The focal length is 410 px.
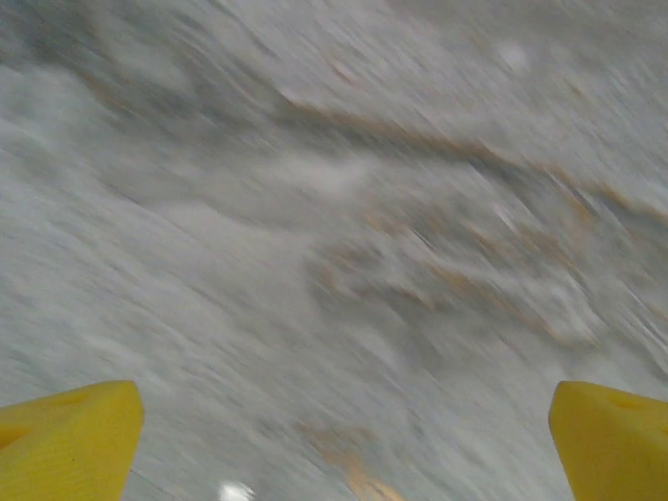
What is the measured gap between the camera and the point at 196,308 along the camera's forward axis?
0.151 metres

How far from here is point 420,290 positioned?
0.146 m

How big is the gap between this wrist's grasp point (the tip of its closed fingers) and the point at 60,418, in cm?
5.5

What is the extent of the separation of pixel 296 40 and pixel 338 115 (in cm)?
3.4

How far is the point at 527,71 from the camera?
0.148 metres

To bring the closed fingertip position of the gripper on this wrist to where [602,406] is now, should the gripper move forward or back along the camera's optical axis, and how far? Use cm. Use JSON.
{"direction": "back", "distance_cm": 1.7}

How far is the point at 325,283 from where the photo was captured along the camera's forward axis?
0.486 feet

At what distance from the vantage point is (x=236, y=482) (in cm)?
14.5

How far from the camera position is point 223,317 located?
0.150 metres

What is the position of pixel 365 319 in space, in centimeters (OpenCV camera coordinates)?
(1.0, 2.4, 14.6)

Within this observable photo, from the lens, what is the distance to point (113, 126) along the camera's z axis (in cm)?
15.8

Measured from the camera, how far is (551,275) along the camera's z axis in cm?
14.3

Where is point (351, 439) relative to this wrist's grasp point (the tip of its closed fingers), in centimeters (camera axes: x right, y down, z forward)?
(0.3, 3.2, 5.1)

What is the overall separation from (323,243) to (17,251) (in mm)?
120

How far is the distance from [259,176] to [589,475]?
0.129 m

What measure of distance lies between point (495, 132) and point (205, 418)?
0.148 metres

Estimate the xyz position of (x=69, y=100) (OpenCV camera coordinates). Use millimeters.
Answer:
(-106, -59, 160)

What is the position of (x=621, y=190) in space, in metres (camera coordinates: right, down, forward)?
(0.100, -0.021, 0.143)

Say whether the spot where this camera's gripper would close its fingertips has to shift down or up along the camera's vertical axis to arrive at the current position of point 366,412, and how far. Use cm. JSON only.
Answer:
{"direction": "down", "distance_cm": 2.2}

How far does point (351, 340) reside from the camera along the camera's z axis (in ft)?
0.480

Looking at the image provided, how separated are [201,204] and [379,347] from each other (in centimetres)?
8.4

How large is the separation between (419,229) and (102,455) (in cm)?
11.2
